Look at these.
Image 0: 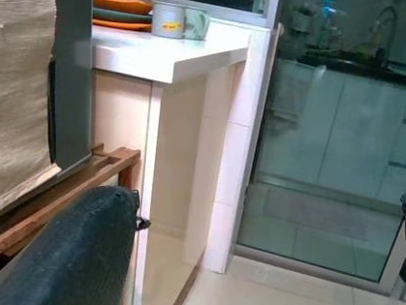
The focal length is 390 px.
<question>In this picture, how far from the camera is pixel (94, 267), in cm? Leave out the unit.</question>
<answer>7.4</answer>
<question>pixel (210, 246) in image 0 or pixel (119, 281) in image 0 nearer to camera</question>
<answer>pixel (119, 281) in image 0</answer>
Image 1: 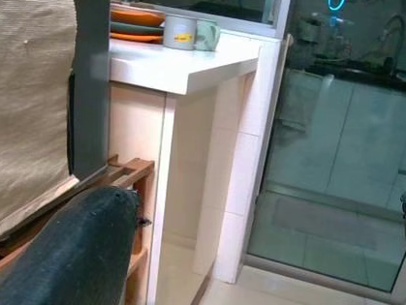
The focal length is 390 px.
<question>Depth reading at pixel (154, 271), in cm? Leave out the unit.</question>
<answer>76.8</answer>
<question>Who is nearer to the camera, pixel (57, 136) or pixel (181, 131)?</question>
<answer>pixel (57, 136)</answer>
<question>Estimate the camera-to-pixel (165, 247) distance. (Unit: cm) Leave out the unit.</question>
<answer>78.5</answer>
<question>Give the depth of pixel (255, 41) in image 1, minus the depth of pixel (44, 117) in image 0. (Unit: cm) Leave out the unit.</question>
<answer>59.7</answer>
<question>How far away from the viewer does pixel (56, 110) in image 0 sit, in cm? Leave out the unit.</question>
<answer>46.7</answer>
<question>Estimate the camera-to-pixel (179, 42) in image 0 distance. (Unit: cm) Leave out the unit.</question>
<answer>90.8</answer>
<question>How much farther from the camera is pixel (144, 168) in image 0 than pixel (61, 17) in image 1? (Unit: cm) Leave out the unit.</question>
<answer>29.6</answer>
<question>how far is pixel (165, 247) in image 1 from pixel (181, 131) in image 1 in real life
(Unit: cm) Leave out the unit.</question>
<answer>24.1</answer>
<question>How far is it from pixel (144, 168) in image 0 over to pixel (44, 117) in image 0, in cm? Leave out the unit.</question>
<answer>27.0</answer>
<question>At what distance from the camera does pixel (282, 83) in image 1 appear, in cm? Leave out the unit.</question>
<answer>121.3</answer>
